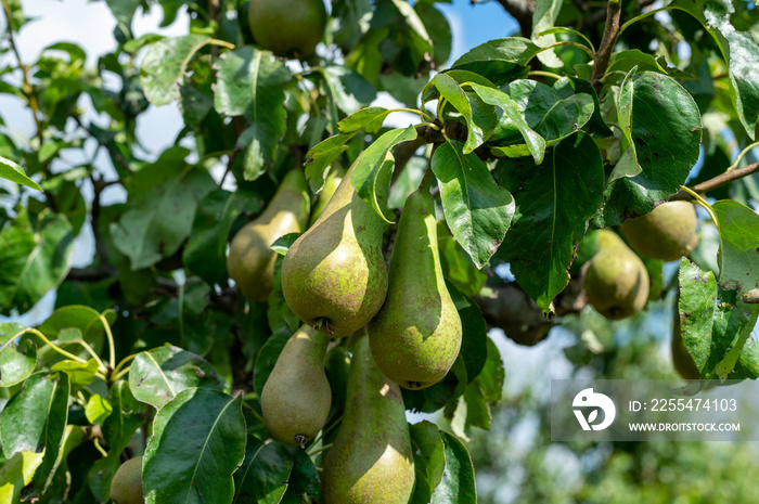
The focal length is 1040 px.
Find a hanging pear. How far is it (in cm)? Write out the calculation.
Pixel: (415, 304)
Edges: (415, 388), (417, 191)
Apparent size = sqrt((417 - 415)^2 + (388 - 191)^2) = 197 px
Real size: about 11.6 cm
Depth = focal length * real size / apparent size = 1040 * 11.6 / 197 = 61.2 cm
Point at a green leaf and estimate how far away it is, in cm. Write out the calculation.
Pixel: (550, 215)
Edges: (530, 295), (571, 137)
Apparent size = sqrt((571 - 530)^2 + (295 - 137)^2) = 163 px
Real size: about 10.2 cm
Depth = focal length * real size / apparent size = 1040 * 10.2 / 163 = 65.1 cm
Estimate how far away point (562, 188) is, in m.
0.649
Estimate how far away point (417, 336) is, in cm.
59.2
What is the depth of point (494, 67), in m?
0.681
